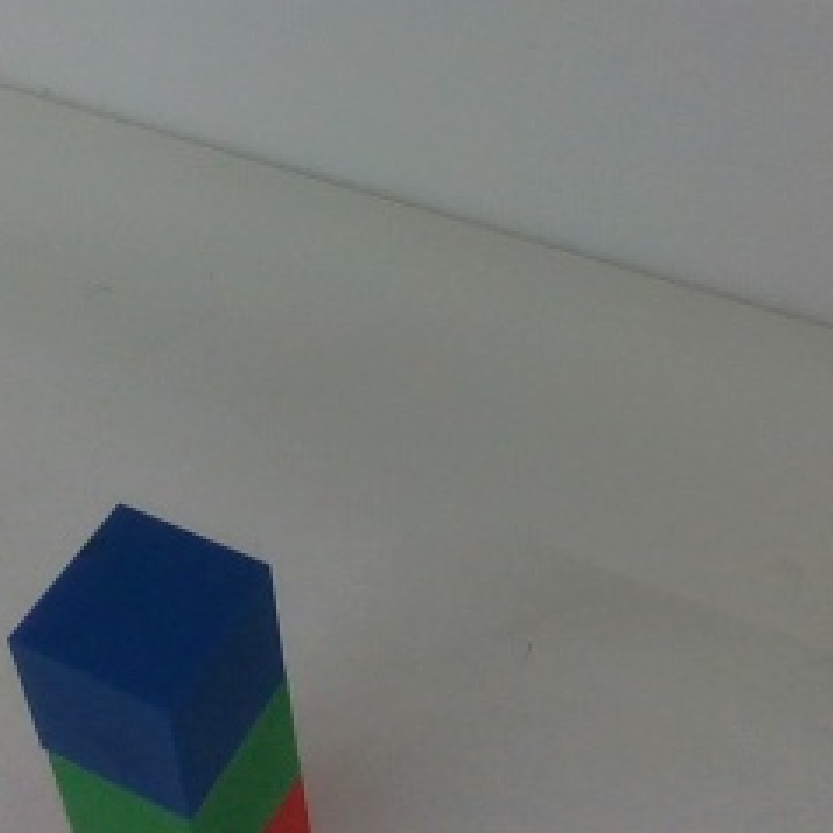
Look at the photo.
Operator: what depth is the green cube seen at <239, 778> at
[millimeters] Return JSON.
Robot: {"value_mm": 416}
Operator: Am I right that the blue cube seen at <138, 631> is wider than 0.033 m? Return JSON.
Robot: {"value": true}
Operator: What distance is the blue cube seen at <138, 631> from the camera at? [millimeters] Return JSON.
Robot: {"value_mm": 389}
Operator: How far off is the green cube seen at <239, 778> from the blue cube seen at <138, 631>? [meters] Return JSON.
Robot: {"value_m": 0.058}
